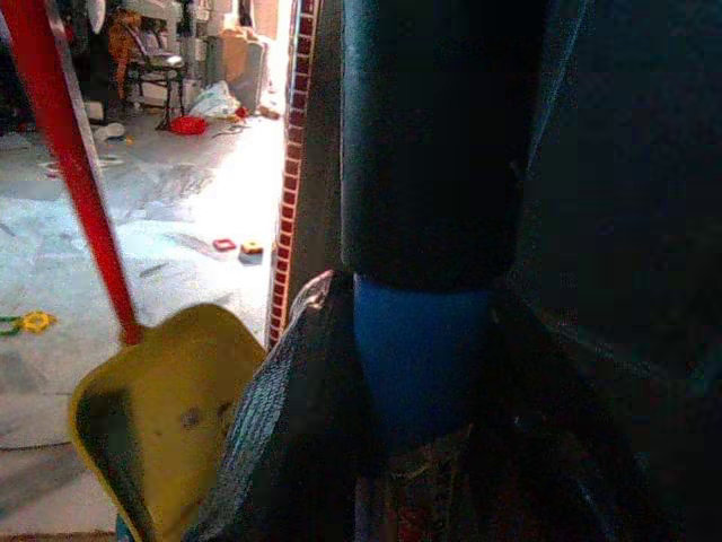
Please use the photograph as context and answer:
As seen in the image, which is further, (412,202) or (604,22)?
(604,22)

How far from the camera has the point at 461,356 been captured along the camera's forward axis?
65mm

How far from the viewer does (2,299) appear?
128.4 cm

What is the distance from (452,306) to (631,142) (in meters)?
0.391

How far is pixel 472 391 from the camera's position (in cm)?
6.9

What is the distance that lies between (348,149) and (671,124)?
0.393 m

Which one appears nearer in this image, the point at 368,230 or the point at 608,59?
the point at 368,230

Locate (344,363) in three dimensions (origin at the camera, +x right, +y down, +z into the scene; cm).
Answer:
(-0.2, 1.3, 6.3)

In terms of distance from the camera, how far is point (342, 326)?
0.066 m

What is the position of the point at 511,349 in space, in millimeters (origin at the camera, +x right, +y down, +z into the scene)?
(21, 12, 65)

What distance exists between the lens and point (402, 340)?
6.3cm

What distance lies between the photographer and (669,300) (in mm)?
395

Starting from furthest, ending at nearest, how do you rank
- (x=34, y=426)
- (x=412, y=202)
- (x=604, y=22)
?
(x=34, y=426)
(x=604, y=22)
(x=412, y=202)

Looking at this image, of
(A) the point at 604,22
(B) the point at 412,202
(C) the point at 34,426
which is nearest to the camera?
(B) the point at 412,202

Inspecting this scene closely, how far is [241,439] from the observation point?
0.191 ft

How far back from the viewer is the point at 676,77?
34.5 centimetres

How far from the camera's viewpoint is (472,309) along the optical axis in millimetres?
63

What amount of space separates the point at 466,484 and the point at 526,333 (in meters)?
0.027

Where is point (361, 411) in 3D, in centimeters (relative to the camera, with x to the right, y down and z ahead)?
(0.0, 2.1, 6.7)

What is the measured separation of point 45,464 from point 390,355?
111.6 cm

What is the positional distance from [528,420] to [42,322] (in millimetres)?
1476

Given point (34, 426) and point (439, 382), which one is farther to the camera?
point (34, 426)

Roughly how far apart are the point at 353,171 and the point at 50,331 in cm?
142.8
